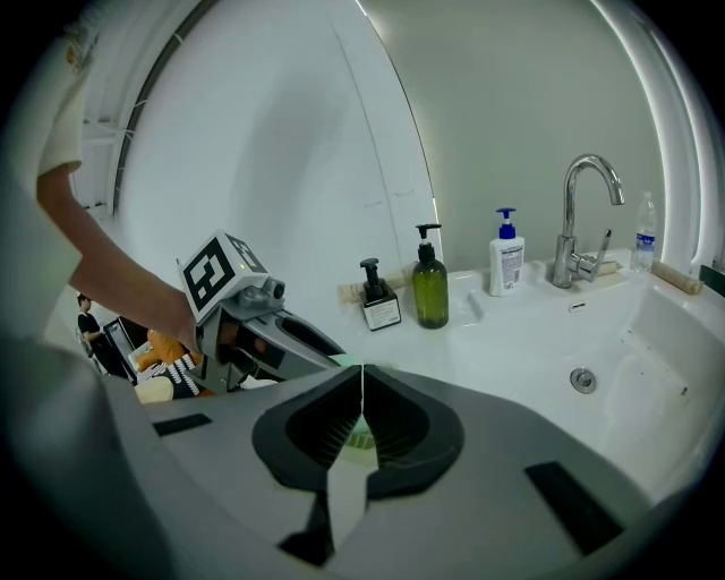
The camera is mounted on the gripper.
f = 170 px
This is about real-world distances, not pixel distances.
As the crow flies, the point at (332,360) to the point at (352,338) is 18 centimetres.
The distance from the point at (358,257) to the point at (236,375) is 34 centimetres.
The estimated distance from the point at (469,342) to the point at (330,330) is 39 centimetres.
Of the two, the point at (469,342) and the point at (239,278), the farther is the point at (469,342).
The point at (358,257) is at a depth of 41 centimetres.
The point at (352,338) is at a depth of 33 centimetres.
